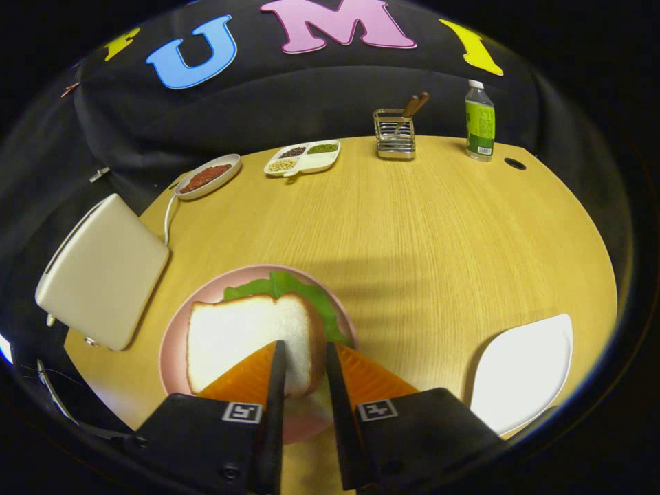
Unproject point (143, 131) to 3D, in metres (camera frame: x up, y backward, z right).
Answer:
(0.523, -0.510, -0.679)

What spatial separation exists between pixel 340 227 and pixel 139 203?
40.28 inches

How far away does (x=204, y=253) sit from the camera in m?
0.301

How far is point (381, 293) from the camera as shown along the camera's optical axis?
0.202 m

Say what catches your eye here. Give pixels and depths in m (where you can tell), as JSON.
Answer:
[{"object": "cream toaster", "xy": [100, 271]}, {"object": "pink plate", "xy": [173, 344], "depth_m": 0.165}, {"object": "white tray", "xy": [523, 371]}, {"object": "white cable", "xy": [166, 228]}, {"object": "wooden-handled utensil", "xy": [394, 134], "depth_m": 0.355}, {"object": "wooden table", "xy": [430, 227], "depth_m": 0.250}]

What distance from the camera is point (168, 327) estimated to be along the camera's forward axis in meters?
0.172

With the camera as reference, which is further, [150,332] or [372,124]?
[372,124]

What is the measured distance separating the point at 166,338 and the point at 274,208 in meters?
0.259

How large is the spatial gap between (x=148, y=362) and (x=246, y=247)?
0.232 m

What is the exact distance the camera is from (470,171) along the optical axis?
327 millimetres

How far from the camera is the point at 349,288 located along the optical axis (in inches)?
8.35

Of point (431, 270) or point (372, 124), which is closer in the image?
point (431, 270)

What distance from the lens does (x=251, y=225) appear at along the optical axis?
1.052 feet

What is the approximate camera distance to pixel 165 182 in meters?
0.714

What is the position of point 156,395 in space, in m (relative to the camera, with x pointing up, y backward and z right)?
(-0.197, -0.142, -0.195)

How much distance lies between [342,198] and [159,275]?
0.315m

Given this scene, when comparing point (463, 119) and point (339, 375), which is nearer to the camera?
point (339, 375)

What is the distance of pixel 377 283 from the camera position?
21.1 cm
